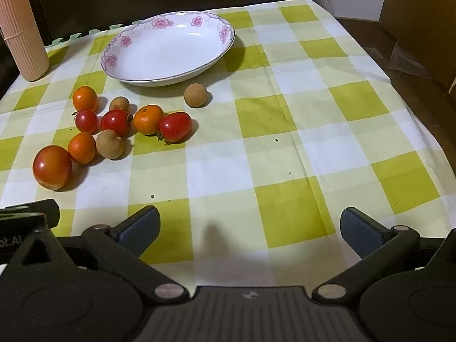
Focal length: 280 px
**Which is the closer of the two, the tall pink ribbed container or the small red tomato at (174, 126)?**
the small red tomato

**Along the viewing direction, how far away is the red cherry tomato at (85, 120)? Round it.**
about 26 cm

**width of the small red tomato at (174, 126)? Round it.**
about 3 cm

